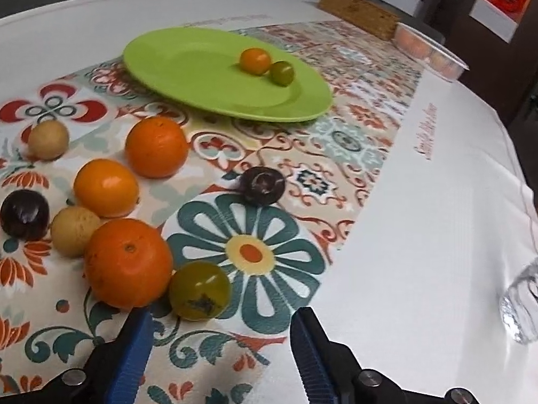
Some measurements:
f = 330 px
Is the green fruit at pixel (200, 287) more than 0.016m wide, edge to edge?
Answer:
Yes.
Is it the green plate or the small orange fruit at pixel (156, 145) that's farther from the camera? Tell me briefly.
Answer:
It's the green plate.
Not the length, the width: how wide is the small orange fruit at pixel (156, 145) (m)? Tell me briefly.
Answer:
The small orange fruit at pixel (156, 145): about 0.039m.
